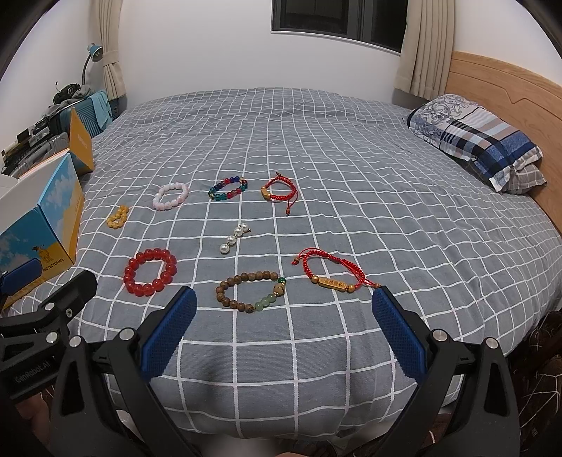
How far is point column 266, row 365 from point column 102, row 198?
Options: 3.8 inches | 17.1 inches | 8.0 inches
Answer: 17.1 inches
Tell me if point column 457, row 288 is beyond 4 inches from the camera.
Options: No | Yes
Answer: Yes
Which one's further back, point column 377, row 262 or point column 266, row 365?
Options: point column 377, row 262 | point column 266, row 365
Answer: point column 377, row 262
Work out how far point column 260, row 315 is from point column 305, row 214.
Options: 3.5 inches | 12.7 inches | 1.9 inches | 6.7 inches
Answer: 6.7 inches
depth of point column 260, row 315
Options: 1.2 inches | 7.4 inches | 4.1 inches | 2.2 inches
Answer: 7.4 inches
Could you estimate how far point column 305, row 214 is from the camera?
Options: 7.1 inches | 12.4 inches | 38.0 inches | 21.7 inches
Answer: 12.4 inches
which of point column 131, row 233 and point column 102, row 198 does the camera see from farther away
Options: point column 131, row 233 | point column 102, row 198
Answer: point column 102, row 198
